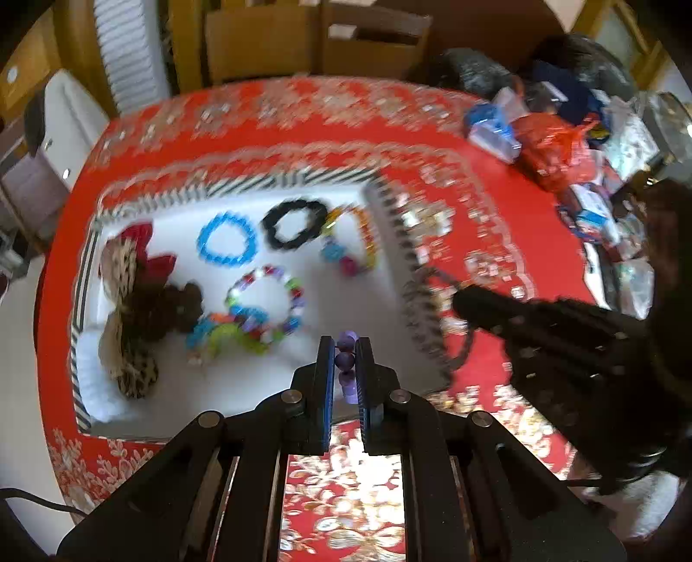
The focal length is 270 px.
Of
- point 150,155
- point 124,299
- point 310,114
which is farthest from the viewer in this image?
point 310,114

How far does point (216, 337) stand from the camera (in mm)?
199

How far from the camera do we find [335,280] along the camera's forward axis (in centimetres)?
24.5

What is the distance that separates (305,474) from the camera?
174 millimetres

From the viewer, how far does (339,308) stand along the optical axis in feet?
0.769

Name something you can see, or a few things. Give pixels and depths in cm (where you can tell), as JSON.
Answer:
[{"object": "white tray", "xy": [277, 184], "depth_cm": 25.2}, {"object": "purple bead bracelet", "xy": [346, 361]}]

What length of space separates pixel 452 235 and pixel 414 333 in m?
0.139

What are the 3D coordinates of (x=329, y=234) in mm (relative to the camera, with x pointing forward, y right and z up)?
(260, -13, 47)

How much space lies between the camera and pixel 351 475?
0.178 meters

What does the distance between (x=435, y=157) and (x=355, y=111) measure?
15.4 centimetres

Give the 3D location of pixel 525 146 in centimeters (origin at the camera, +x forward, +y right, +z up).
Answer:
(36.9, 34.7, 25.8)

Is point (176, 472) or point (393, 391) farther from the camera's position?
point (393, 391)

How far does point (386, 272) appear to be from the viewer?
25.7 centimetres

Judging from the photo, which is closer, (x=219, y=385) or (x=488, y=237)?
(x=219, y=385)

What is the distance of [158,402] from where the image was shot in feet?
0.561

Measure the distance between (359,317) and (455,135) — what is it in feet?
1.311

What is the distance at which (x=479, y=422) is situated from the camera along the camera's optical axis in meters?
0.063

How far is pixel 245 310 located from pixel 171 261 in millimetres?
95
